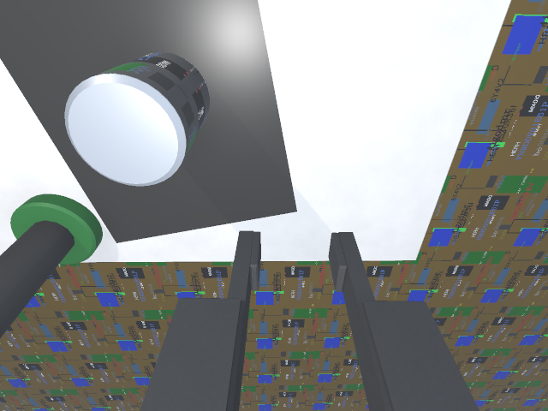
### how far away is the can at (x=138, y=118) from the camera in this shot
about 0.184 m

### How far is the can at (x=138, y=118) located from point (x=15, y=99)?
about 0.191 m

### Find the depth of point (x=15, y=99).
about 0.281 m

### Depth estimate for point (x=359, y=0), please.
about 0.246 m

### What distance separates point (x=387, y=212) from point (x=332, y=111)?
about 0.144 m

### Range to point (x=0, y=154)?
about 0.310 m

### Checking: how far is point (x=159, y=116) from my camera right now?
about 0.183 m

